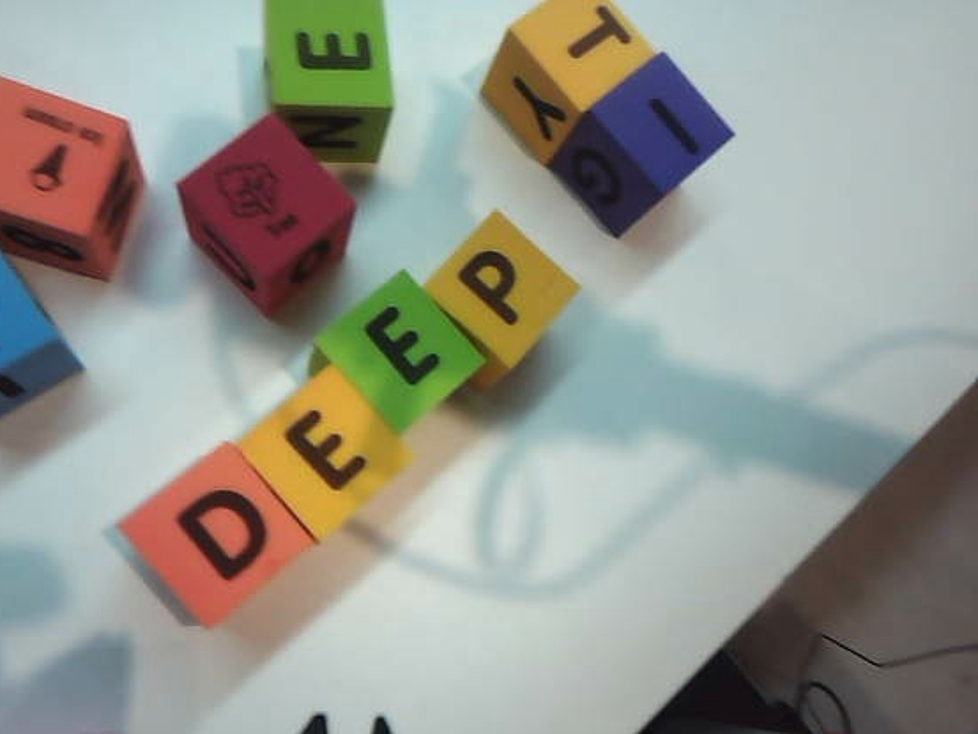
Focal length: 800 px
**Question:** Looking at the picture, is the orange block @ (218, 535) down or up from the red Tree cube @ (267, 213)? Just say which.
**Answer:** Down.

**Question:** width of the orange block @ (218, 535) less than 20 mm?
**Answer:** Nope.

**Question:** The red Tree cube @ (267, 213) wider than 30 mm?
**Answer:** Yep.

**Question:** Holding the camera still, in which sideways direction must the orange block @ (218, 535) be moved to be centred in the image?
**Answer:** Right.

